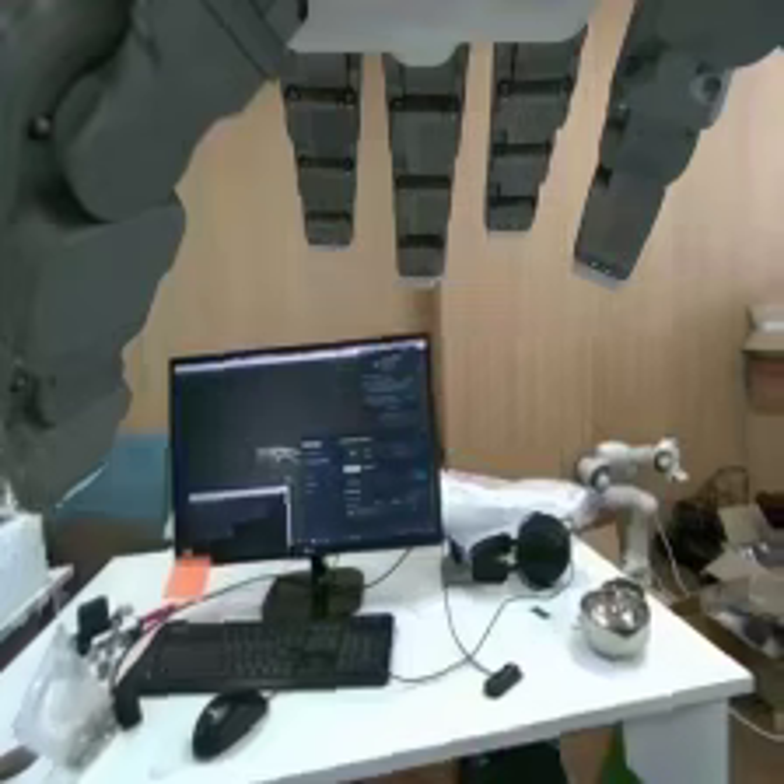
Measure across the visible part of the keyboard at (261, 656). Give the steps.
True size ≈ 42.7 cm
Edge pixels: (137, 662), (389, 650)
Apparent size = √((389 − 137)² + (662 − 650)²) = 252 px
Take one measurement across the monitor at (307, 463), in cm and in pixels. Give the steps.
True size ≈ 53.5 cm
Edge pixels: (173, 477), (438, 451)
Apparent size = √((438 − 173)² + (477 − 451)²) = 266 px
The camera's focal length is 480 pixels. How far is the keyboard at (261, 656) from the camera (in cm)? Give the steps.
Distance from the camera = focal length × true size ÷ apparent size = 480 × 42.7 ÷ 252 = 81.3 cm
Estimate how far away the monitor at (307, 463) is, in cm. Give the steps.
Distance from the camera = focal length × true size ÷ apparent size = 480 × 53.5 ÷ 266 = 96.5 cm
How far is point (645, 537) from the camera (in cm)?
249.1
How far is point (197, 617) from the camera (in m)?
0.952
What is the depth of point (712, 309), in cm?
283.1
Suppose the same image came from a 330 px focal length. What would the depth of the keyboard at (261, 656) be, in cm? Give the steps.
Distance from the camera = focal length × true size ÷ apparent size = 330 × 42.7 ÷ 252 = 55.9 cm
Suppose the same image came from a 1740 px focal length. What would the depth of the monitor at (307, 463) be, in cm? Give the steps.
Distance from the camera = focal length × true size ÷ apparent size = 1740 × 53.5 ÷ 266 = 350.0 cm
